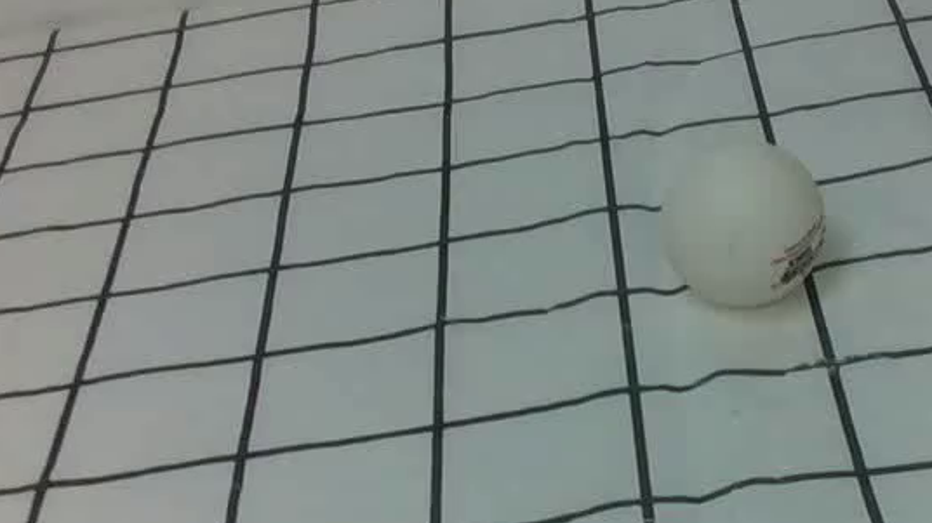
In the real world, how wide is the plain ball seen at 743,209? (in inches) 1.5in
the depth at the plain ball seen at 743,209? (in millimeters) 366mm
